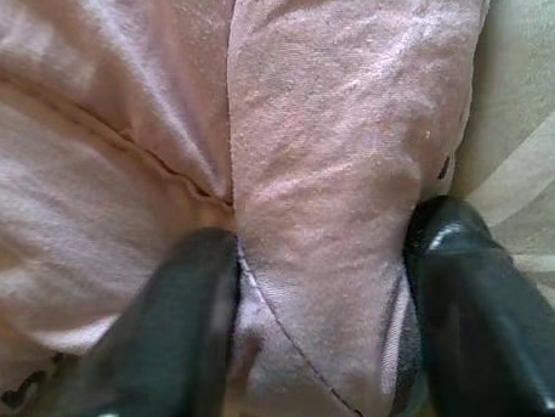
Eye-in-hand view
From where this photo was taken, how far away is the point at <340, 146> in cm?
=> 8.5 cm
How far is point <306, 148> from me, looking through this camera in cm?
=> 8.6 cm
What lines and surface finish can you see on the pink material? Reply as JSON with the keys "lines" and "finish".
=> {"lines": "stitched seams", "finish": "slightly shiny and wrinkled"}
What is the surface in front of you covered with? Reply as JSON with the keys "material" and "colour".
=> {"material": "fabric", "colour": "pale pink"}
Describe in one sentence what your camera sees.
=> Your two dark gripper fingers are on either side of a fold of shiny pinkish fabric with visible seams, with paler cloth at the right.
